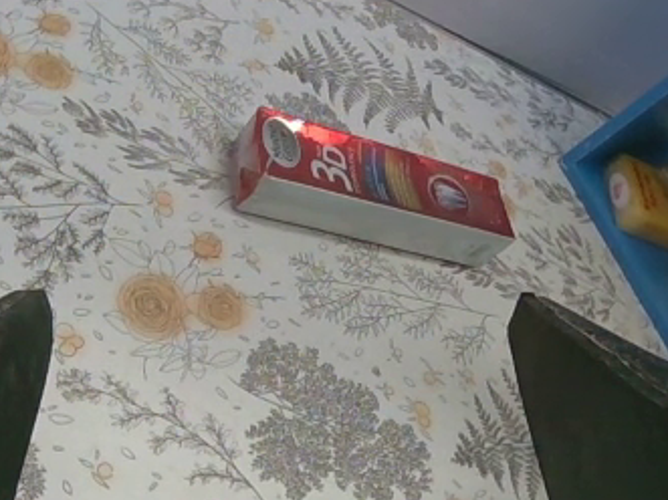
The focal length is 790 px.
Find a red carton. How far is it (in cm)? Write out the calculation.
Pixel: (370, 188)
Edge pixels: (231, 152), (511, 239)
Apparent span = √((511 - 231)² + (239 - 152)²) = 293 px
Physical span ≈ 20.2 cm
Distance = focal length × physical span / apparent span = 790 × 20.2 / 293 = 54.5 cm
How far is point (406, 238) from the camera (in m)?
0.536
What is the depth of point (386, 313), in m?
0.511
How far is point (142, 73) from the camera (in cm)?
51.2
